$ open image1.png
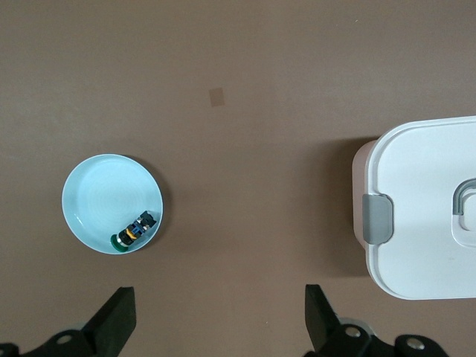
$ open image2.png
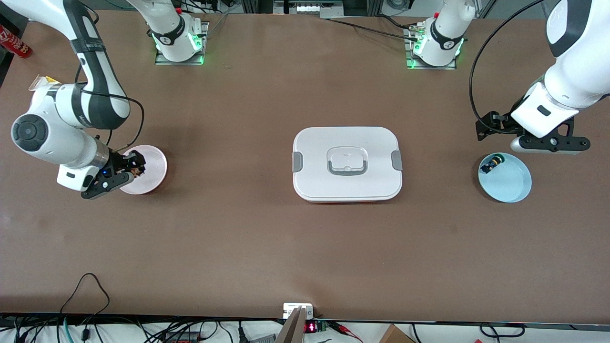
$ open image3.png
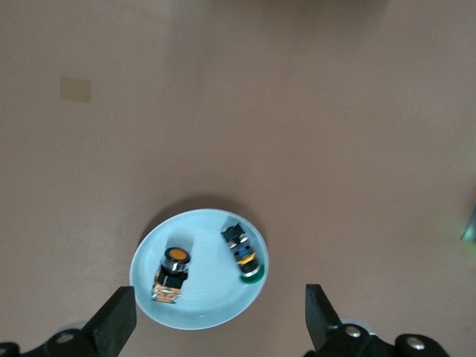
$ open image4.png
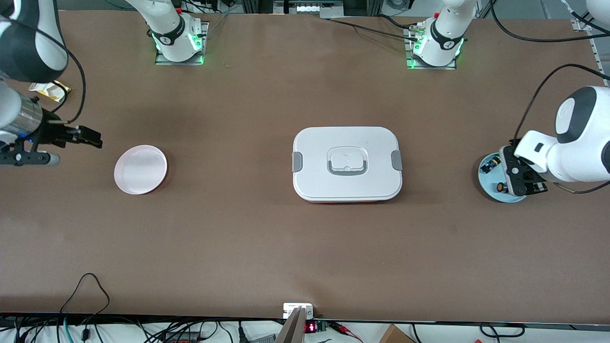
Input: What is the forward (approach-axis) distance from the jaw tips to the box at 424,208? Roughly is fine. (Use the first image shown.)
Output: 8 in
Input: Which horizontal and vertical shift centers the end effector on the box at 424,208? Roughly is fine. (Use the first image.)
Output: right 9 in; up 0 in
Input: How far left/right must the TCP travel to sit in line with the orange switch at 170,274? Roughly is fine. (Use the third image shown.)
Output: left 3 in
